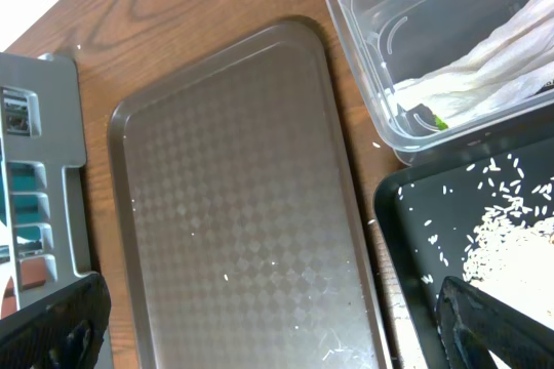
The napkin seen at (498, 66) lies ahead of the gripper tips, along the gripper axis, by 6.0 inches.
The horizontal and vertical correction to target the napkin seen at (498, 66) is 5.7 inches right and 2.0 inches up.
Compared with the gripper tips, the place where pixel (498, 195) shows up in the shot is higher.
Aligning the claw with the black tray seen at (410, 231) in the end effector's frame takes 4.5 inches right and 3.0 inches down.
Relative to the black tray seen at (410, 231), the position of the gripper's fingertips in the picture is lower.
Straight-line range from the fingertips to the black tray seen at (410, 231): 8.2 inches.
